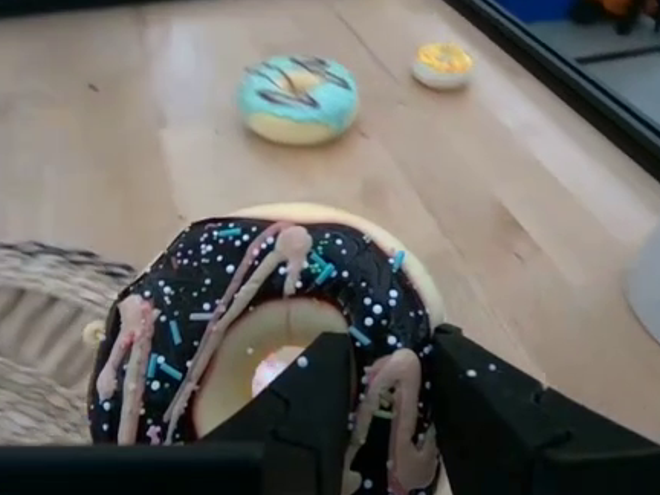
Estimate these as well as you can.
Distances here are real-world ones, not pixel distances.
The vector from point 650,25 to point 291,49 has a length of 274 cm.
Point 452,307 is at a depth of 25 cm.
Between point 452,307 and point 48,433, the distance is 19 cm.
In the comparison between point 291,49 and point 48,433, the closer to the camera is point 48,433.
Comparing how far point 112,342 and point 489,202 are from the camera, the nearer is point 112,342.
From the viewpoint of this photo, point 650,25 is 243 cm away.
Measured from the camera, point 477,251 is 28 cm away.
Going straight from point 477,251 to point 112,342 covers 22 cm.
